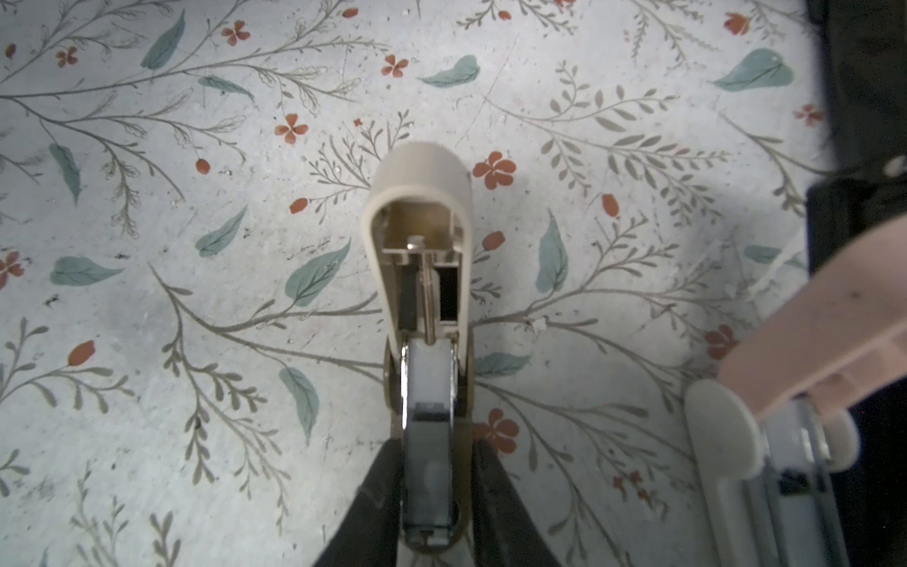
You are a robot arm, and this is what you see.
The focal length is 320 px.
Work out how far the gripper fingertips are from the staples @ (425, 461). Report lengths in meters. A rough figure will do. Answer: Around 0.01 m.
